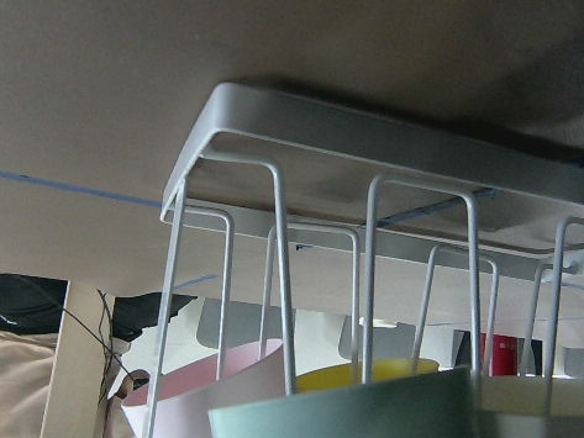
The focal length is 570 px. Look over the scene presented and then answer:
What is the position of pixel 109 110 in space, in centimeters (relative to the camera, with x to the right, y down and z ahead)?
(-6.0, -3.6, 19.0)

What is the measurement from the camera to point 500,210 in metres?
0.260

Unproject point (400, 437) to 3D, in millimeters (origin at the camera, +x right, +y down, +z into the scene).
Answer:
(26, 52, 137)

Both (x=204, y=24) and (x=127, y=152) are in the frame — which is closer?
(x=204, y=24)

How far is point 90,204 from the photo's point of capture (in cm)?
31.2

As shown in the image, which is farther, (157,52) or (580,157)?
(580,157)

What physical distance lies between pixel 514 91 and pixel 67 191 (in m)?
0.221

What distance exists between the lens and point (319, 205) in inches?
10.97

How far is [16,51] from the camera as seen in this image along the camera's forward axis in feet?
0.517

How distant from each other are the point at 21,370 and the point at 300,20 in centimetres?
166.4

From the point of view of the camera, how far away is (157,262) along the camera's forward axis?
1.575 feet

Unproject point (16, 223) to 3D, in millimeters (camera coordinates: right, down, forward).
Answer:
(-177, 3, 377)

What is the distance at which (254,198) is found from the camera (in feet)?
0.907

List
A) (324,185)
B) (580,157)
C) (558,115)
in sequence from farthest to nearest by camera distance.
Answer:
(324,185) > (580,157) > (558,115)

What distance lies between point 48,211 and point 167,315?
165mm

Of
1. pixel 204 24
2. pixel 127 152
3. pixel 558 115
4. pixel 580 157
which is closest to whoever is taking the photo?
pixel 204 24

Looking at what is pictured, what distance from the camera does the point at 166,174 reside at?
9.91 inches

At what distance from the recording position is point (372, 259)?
7.65 inches

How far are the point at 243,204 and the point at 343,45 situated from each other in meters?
0.157

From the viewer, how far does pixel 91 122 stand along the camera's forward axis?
20.1cm

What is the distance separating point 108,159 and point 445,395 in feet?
0.537

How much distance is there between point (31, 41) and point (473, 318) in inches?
6.62

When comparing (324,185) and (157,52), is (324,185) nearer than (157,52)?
No
